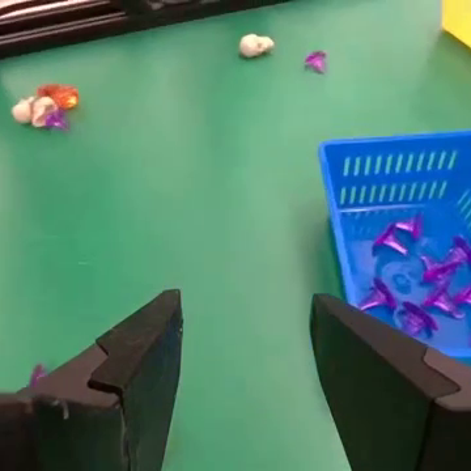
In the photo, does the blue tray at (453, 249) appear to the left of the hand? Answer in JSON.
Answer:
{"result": false}
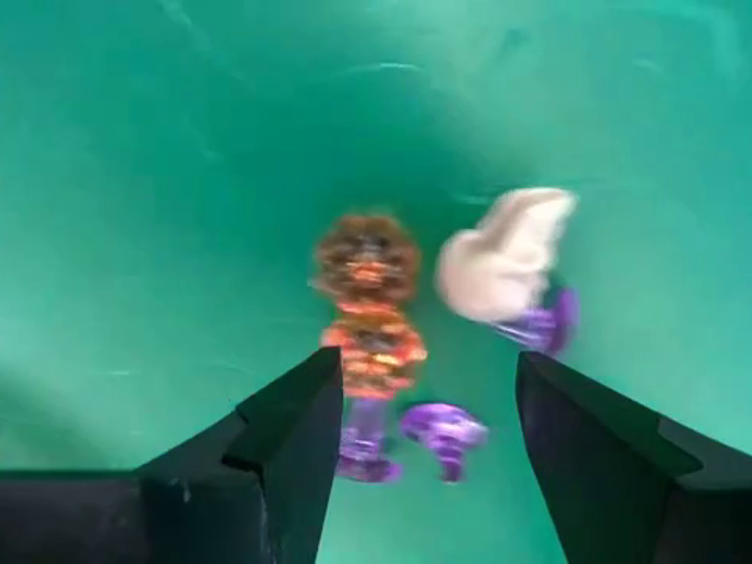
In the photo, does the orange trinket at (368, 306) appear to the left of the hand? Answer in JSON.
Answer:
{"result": true}
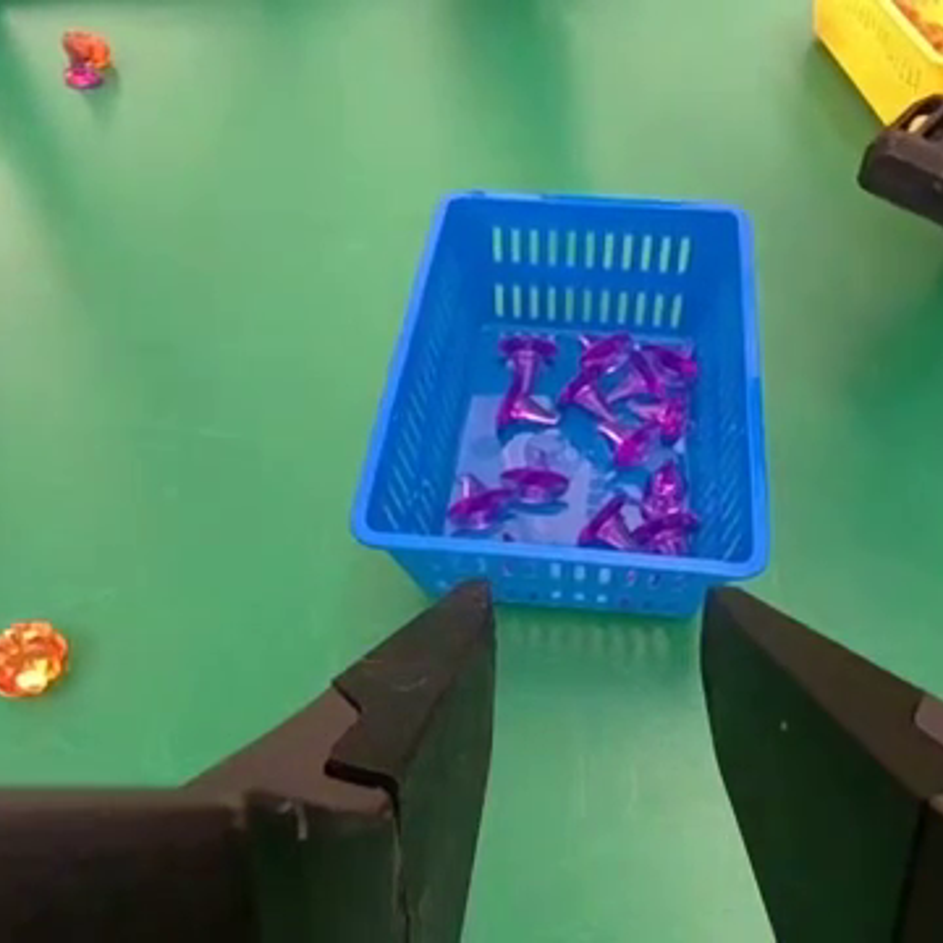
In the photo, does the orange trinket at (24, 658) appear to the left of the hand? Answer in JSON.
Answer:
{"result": true}
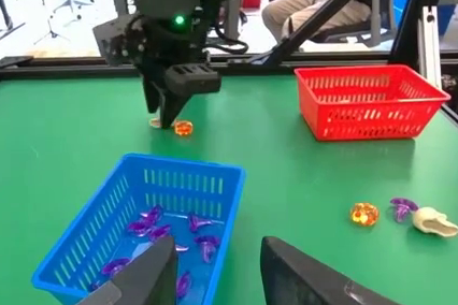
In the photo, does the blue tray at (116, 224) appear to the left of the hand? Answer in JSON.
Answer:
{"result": true}
